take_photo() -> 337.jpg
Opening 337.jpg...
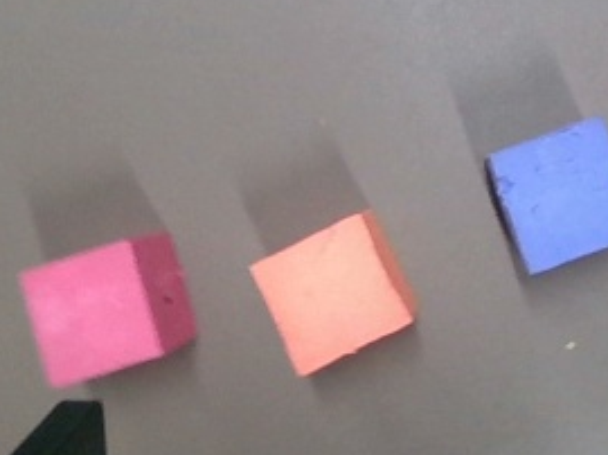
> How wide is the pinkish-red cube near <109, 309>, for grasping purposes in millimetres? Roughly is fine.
79
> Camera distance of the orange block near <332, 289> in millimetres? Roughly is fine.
427
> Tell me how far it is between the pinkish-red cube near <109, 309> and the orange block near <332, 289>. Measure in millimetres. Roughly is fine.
111
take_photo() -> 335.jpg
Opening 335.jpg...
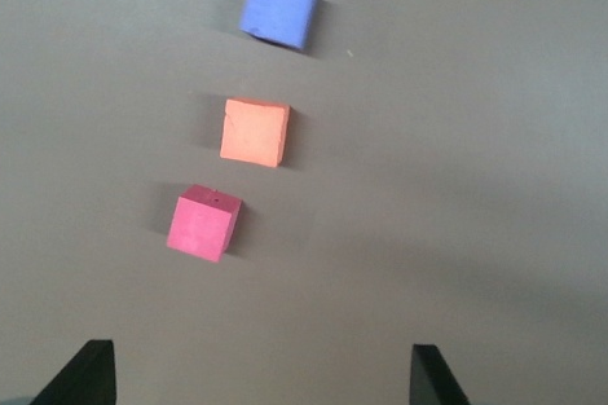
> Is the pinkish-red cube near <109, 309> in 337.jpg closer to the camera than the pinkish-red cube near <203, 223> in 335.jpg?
Yes.
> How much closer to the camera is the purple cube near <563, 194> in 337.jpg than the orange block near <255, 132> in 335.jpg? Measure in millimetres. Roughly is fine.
87
